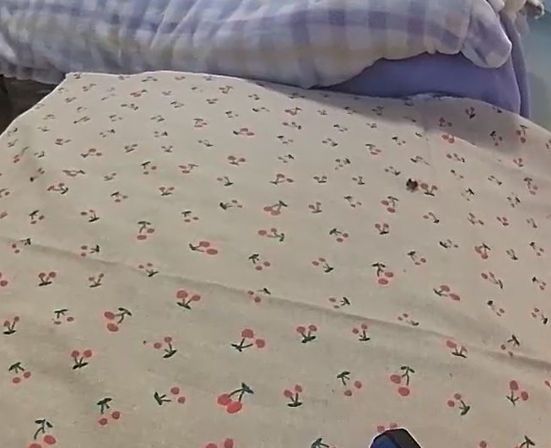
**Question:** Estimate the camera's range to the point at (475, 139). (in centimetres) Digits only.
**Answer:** 48.2

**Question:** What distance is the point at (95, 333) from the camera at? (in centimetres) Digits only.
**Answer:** 24.8

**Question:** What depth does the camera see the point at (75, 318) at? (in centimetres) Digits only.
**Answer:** 25.5

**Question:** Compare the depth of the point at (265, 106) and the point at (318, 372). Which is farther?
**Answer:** point at (265, 106)

